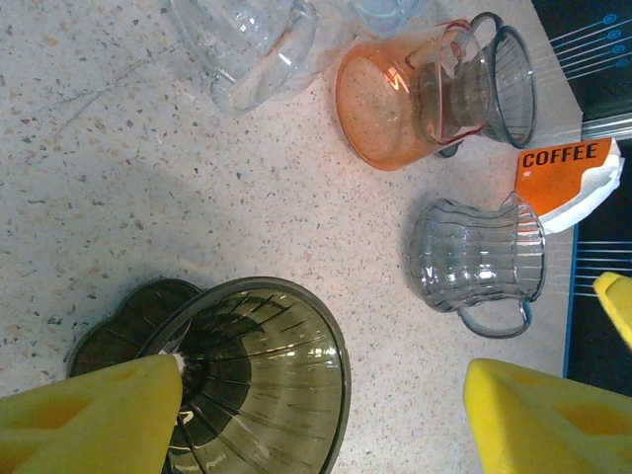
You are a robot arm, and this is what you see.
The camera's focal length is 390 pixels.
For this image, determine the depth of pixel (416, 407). Approximately 36.3 cm.
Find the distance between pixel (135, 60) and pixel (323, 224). Approximately 15.6 cm.
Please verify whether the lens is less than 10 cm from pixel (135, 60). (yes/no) No.
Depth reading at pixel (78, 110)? Approximately 17.9 cm.
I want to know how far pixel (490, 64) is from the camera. Approximately 30.3 cm.
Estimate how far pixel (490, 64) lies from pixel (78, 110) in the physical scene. Approximately 29.0 cm.
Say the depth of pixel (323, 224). Approximately 28.6 cm.
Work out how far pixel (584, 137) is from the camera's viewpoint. Approximately 84.1 cm.
